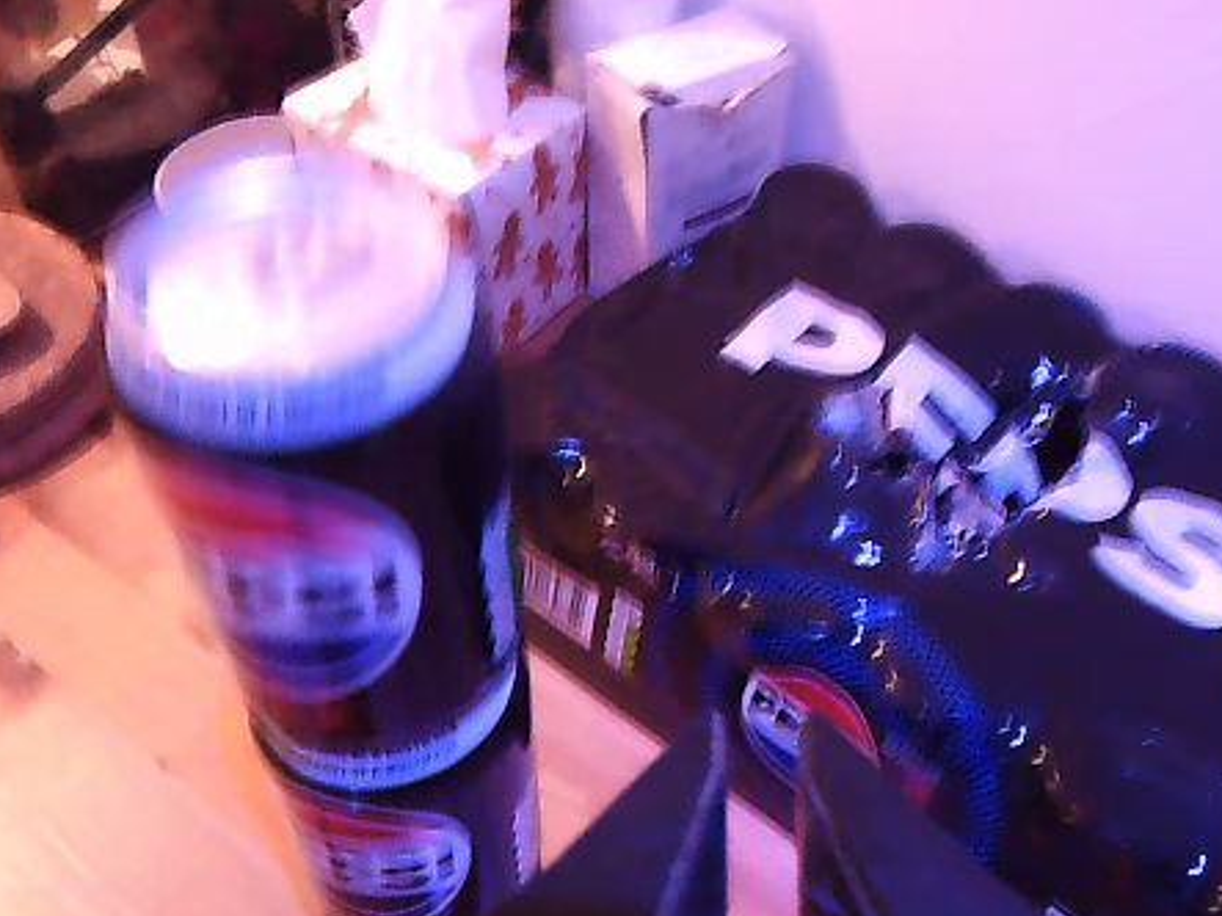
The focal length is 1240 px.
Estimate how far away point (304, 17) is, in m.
0.776
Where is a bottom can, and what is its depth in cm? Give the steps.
Position in the image: (412, 862)
Opposite edges: (307, 862), (536, 800)
Size in pixels = sqrt((536 - 307)^2 + (862 - 800)^2) = 237 px
Real size ≈ 5.8 cm
Distance = focal length * real size / size in pixels = 1240 * 5.8 / 237 = 30.3 cm
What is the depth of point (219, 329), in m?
0.197
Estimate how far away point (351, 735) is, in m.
0.262
